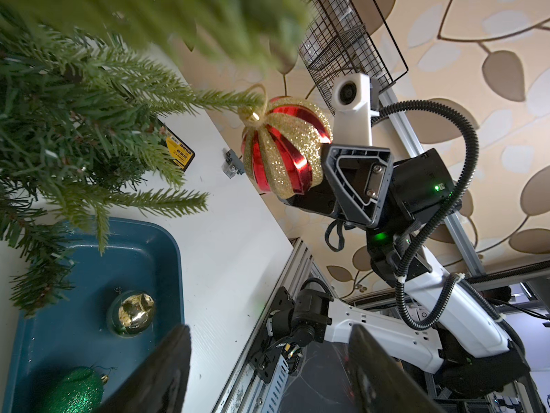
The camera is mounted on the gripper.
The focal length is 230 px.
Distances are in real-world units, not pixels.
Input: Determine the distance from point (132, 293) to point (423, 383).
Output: around 478 millimeters
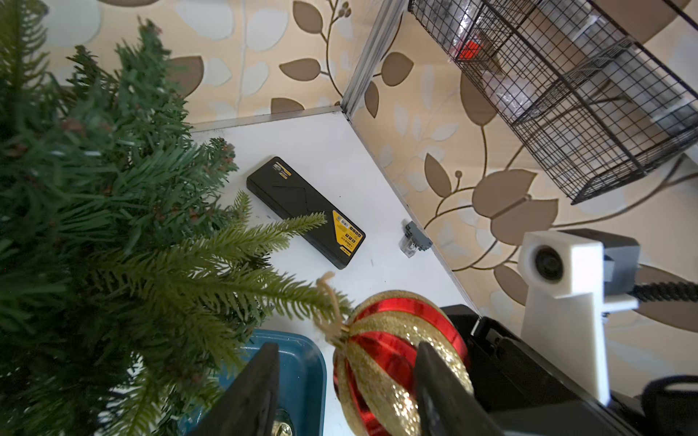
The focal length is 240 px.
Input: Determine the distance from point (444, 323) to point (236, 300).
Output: around 114 millimeters
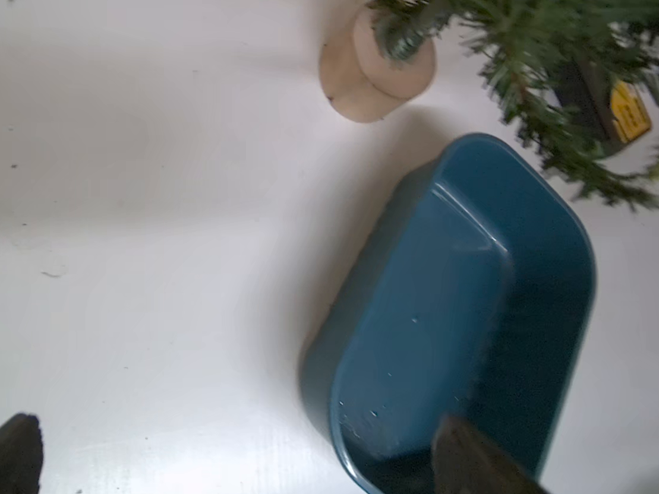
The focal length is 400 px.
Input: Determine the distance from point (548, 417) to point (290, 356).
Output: around 182 millimeters
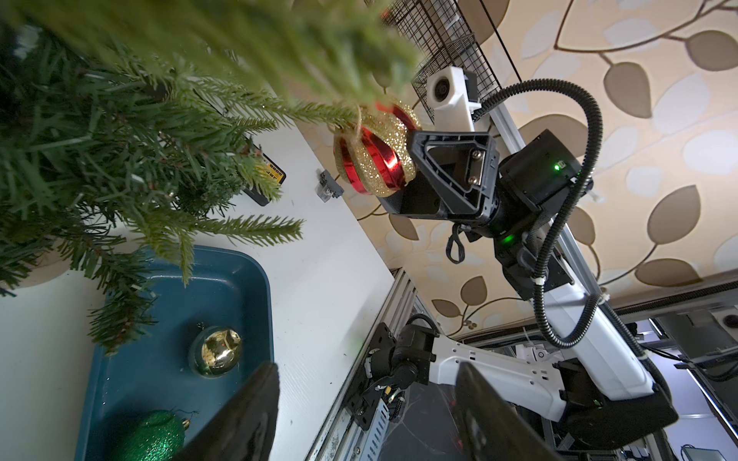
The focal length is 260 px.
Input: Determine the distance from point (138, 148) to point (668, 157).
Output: around 754 millimeters
